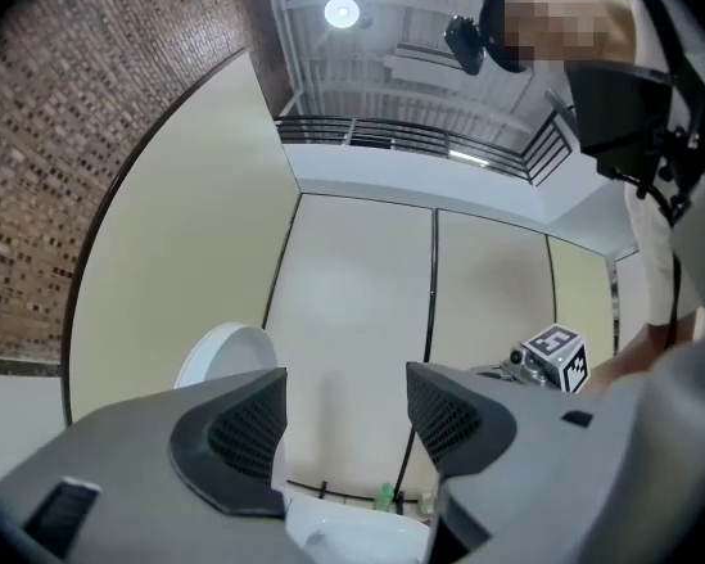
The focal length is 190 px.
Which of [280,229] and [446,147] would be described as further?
[446,147]

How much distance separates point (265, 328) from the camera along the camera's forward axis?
98.8 centimetres

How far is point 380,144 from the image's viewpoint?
229.0 cm

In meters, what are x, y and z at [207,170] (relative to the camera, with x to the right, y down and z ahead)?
(-0.431, -0.329, 0.440)

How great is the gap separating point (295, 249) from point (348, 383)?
0.779 m

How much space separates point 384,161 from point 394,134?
95.8cm

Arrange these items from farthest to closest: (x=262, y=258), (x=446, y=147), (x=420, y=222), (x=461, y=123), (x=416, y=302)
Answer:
(x=461, y=123) > (x=446, y=147) > (x=420, y=222) > (x=416, y=302) > (x=262, y=258)

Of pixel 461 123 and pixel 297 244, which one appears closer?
pixel 297 244

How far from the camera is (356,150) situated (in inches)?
79.95

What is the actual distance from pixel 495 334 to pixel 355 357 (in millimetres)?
773

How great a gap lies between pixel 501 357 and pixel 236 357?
1212 mm

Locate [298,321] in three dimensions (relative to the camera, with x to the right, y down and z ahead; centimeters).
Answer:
(-28.3, 21.2, 99.2)

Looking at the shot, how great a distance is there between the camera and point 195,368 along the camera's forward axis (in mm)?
216

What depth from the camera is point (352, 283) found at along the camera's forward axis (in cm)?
102.6

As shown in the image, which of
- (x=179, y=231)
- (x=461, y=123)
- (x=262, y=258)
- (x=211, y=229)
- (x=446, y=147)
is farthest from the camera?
(x=461, y=123)

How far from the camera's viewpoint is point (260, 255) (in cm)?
85.7

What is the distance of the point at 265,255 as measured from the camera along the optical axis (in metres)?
0.902

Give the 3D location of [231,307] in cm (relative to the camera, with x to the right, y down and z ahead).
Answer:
(-48.7, 10.8, 70.7)

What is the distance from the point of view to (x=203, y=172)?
0.429 meters

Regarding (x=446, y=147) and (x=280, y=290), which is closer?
(x=280, y=290)

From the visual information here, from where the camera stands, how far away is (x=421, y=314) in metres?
0.973

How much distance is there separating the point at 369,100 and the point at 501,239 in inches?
175.30

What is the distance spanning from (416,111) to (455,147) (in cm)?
215.6
